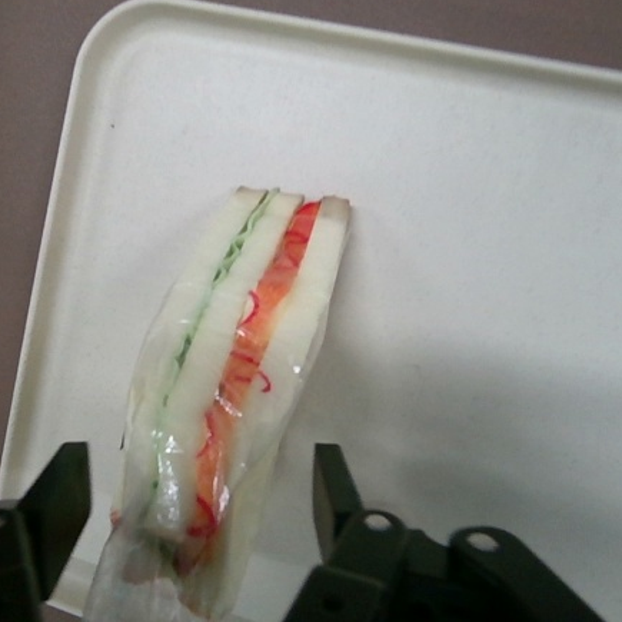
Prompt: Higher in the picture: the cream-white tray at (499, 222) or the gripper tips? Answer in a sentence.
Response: The cream-white tray at (499, 222) is higher in the picture.

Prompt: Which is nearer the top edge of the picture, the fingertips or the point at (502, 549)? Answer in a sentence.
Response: The fingertips are closer to the top edge than the point at (502, 549).

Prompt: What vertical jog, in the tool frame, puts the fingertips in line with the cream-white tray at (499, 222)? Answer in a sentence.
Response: Looking through the wrist camera, the vertical separation between the gripper's forward line and the cream-white tray at (499, 222) is 6.8 centimeters up.

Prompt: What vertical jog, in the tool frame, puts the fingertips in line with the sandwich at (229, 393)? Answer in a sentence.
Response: Looking through the wrist camera, the vertical separation between the gripper's forward line and the sandwich at (229, 393) is 2.2 centimeters up.

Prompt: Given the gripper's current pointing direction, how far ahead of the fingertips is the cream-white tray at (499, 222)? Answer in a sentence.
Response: Ignoring sideways offset, the cream-white tray at (499, 222) is ahead of the fingertips along the gripper's pointing direction by 5.6 centimeters.

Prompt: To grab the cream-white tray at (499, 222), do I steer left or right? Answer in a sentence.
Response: Measured against the claw, the cream-white tray at (499, 222) lies right.

